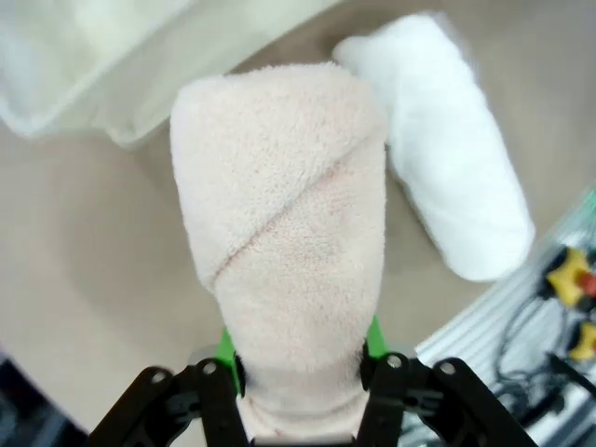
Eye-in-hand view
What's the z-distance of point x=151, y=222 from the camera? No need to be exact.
0.26 m
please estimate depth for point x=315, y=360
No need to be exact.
0.11 m
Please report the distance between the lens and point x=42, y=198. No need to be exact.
0.25 m
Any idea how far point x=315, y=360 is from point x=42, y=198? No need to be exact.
0.28 m
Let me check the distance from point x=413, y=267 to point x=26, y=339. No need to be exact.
0.42 m
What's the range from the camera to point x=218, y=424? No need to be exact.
0.08 m
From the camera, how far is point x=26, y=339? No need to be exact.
0.28 m
